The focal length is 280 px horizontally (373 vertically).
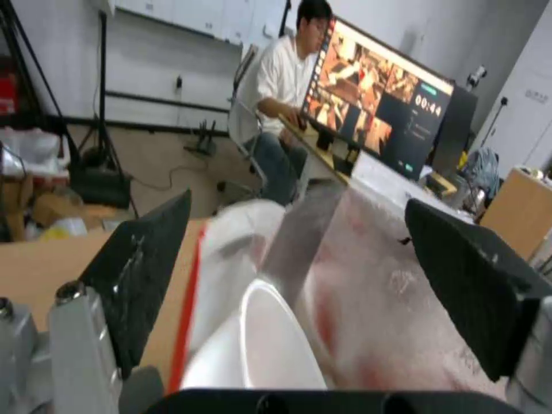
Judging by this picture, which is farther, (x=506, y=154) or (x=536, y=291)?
(x=506, y=154)

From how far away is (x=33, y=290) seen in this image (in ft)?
1.430

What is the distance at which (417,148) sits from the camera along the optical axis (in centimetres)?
131.3

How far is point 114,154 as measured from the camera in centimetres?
188.9

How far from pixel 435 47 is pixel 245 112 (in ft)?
13.730

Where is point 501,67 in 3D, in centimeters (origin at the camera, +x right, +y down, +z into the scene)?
(399.0, -184.4, 491.3)

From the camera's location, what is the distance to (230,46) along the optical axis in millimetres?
2886

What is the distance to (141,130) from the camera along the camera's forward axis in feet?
9.001

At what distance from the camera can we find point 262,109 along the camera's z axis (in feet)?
6.142

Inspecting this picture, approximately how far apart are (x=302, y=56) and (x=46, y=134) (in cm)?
160.5

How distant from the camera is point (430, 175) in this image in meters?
1.773

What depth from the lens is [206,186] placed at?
8.254ft

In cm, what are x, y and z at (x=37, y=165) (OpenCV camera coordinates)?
(-124.0, -15.6, 142.7)

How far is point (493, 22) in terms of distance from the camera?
16.372 ft

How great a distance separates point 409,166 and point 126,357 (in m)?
1.434

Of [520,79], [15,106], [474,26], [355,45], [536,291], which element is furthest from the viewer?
[474,26]

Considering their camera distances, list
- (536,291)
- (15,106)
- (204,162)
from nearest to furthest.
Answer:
(536,291)
(15,106)
(204,162)

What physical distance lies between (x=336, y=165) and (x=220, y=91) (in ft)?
6.741

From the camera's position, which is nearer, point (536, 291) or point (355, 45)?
point (536, 291)

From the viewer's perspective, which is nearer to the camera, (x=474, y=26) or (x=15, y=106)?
(x=15, y=106)

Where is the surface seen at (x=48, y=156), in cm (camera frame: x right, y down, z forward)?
(-121.6, -19.7, 146.7)

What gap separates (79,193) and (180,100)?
4.588 feet

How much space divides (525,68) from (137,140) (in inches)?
220.63
